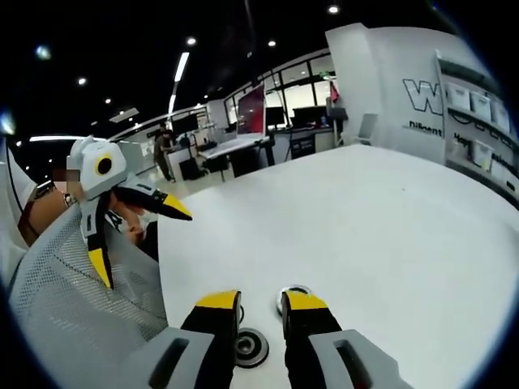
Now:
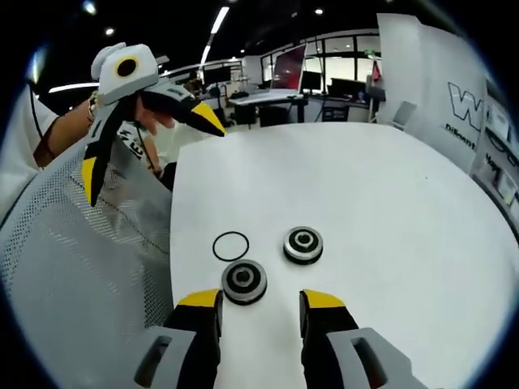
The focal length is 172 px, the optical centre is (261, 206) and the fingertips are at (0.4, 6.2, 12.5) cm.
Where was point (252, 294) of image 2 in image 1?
[255, 359]
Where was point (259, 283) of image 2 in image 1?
[260, 348]
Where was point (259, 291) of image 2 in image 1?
[262, 355]
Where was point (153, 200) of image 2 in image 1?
[141, 270]
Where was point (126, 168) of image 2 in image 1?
[109, 242]
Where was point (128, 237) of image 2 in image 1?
[125, 309]
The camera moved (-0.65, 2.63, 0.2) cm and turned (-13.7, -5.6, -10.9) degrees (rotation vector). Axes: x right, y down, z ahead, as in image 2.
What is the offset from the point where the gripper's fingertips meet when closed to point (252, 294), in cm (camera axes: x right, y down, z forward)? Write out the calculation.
Same point in image 1: (255, 359)
Lens distortion: too large to triangulate
Depth by eye ≈ 13.6 cm
Right of the camera ≈ -0.8 cm
Down from the camera ≈ 7.6 cm
From the fingertips = (right, down, depth) - fingertips = (-0.8, 7.6, 13.6) - (0.4, 6.2, 12.5) = (-1.2, 1.4, 1.1) cm
Between the fingers? maybe
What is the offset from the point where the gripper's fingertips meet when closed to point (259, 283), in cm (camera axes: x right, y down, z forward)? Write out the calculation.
Same point in image 1: (260, 348)
Lens distortion: too large to triangulate
Depth by eye ≈ 14.2 cm
Right of the camera ≈ -0.2 cm
Down from the camera ≈ 6.8 cm
From the fingertips = (right, down, depth) - fingertips = (-0.2, 6.8, 14.2) - (0.4, 6.2, 12.5) = (-0.6, 0.6, 1.7) cm
Between the fingers? no
